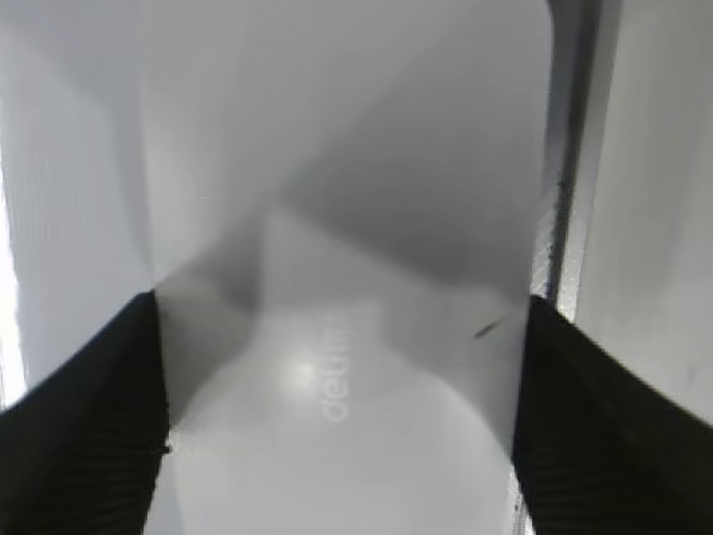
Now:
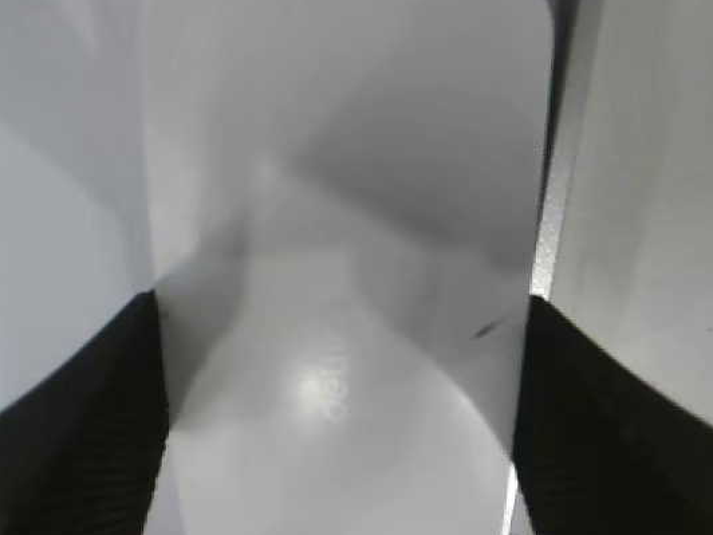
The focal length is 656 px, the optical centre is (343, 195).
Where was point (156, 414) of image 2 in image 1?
on the gripper
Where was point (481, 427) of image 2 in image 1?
moved
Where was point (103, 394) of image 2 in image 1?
on the gripper
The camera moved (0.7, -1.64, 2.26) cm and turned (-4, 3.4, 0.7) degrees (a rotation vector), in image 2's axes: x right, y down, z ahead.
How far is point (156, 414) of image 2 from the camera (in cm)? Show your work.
Same point in image 1: it moves with the camera, so can't triangulate
Estimated depth ≈ 10.6 cm
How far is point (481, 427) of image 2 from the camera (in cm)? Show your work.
Same point in image 1: it moved, so can't triangulate
Estimated depth ≈ 11.0 cm
